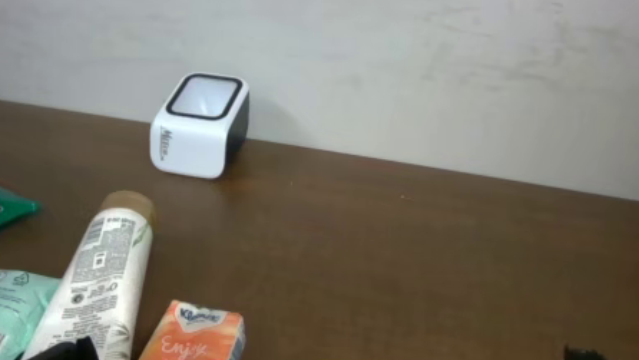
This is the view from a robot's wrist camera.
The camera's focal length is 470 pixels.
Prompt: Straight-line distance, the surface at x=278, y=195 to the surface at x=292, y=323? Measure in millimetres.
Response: 199 mm

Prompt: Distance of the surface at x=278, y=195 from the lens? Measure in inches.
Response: 20.4 in

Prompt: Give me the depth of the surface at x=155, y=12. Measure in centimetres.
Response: 61.3 cm

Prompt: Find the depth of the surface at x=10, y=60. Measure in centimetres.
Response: 68.6 cm

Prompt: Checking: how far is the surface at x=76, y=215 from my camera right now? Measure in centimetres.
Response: 44.6 cm

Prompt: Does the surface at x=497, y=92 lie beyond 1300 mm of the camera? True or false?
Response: false

